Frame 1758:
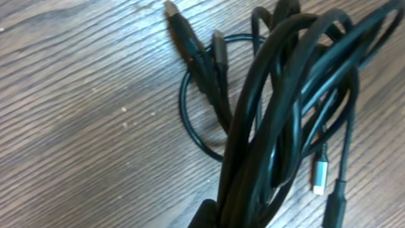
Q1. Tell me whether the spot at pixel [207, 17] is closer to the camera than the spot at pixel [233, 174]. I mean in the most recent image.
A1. No.

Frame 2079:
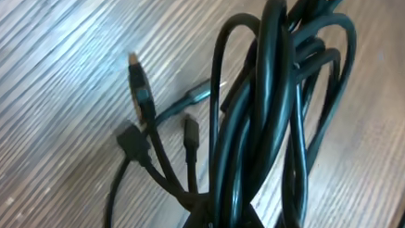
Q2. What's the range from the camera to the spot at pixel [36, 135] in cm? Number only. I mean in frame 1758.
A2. 20.7

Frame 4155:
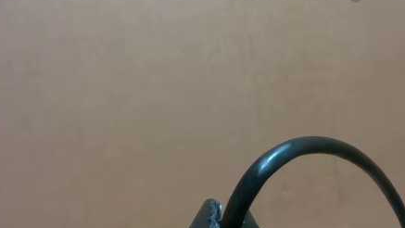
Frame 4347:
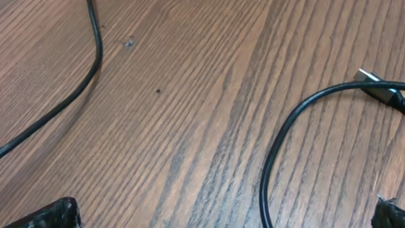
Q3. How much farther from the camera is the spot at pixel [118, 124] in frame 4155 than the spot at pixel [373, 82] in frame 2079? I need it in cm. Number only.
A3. 19.4

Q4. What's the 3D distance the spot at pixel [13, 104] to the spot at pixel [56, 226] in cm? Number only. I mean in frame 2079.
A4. 7.8

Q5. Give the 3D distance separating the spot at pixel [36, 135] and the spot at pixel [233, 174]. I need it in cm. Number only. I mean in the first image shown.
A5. 18.1

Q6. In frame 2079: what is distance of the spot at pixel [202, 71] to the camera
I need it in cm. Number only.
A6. 22.1

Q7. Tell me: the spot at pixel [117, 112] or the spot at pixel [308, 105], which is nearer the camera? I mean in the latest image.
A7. spot at pixel [308, 105]

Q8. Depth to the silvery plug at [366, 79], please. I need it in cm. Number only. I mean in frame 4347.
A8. 19.2

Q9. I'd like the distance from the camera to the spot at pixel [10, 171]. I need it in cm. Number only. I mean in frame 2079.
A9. 18.8

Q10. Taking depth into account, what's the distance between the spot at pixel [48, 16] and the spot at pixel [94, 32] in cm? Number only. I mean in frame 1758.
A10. 2.8

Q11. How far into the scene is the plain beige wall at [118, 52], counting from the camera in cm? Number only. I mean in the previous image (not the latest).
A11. 43.8

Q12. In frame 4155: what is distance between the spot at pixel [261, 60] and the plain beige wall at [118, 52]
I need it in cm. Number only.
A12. 21.0

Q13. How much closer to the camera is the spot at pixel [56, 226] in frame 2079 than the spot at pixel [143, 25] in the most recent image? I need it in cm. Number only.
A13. 8.0

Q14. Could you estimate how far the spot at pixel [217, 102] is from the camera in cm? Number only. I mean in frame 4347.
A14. 21.6

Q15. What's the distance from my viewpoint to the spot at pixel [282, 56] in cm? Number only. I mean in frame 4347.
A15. 22.7

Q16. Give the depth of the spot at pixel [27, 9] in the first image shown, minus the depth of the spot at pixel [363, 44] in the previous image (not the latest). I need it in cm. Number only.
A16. -26.1

